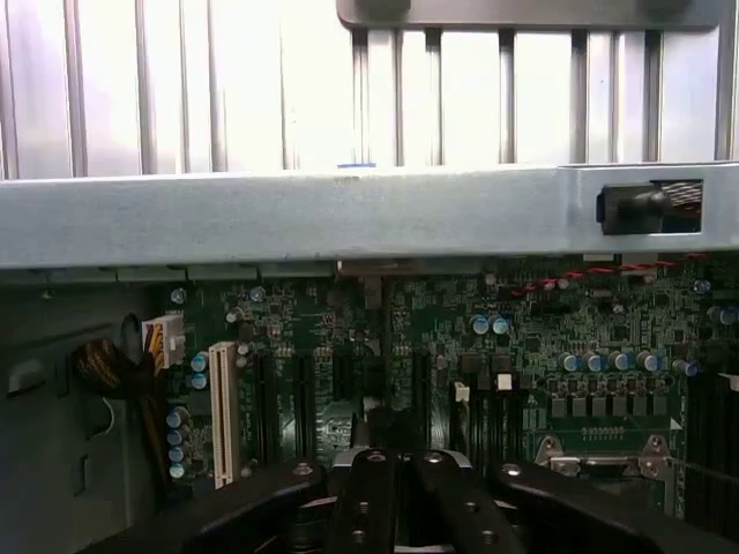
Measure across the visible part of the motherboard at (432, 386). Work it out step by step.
Real size ~ 27.4 cm
Edge pixels: (169, 386), (691, 386)
Apparent size = 691 - 169 = 522 px
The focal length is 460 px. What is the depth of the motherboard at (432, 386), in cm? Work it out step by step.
Distance = focal length * real size / apparent size = 460 * 27.4 / 522 = 24.1 cm
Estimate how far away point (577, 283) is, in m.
0.232
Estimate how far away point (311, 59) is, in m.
0.247
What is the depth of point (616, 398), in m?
0.229
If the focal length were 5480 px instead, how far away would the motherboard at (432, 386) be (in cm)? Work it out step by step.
Distance = focal length * real size / apparent size = 5480 * 27.4 / 522 = 287.6 cm
